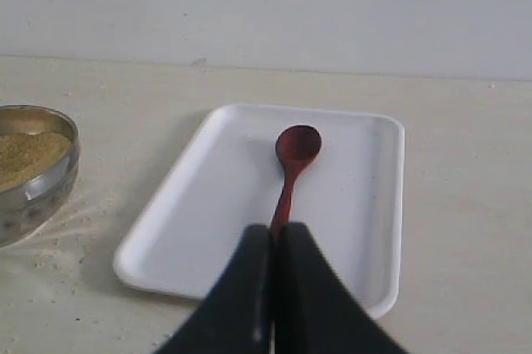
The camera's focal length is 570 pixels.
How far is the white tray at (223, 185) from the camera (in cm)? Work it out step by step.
Real span: about 19.7 cm
Edge pixels: (157, 193), (401, 219)
Apparent span = sqrt((401 - 157)^2 + (219 - 193)^2) = 245 px
Depth = focal length * real span / apparent span = 570 * 19.7 / 245 = 45.8 cm
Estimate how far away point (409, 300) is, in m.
0.380
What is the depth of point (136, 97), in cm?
64.9
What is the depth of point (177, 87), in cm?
67.2
